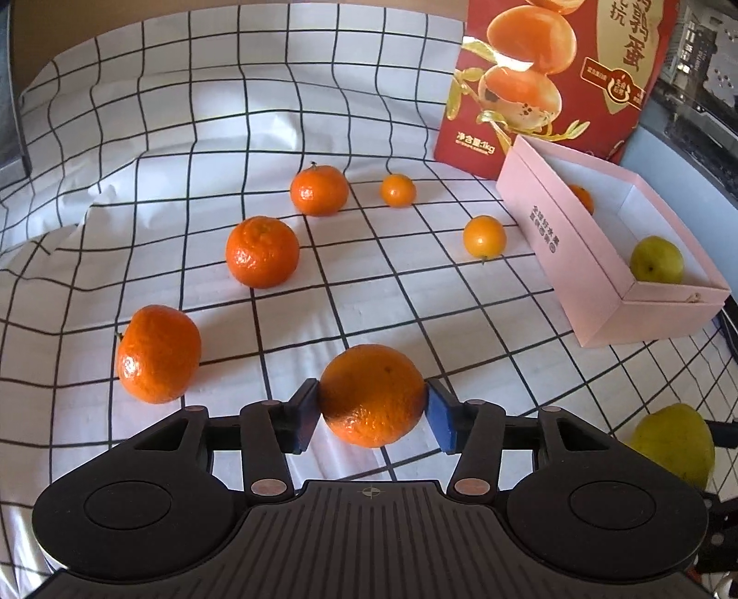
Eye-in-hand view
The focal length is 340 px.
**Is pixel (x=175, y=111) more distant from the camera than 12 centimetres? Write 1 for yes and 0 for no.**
1

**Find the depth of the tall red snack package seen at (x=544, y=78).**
24.4 centimetres

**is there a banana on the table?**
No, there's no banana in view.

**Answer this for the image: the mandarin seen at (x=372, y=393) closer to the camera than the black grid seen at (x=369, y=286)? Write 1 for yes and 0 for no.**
1

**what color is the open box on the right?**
The open box is pink.

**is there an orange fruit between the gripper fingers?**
Yes, an orange fruit is between the gripper fingers.

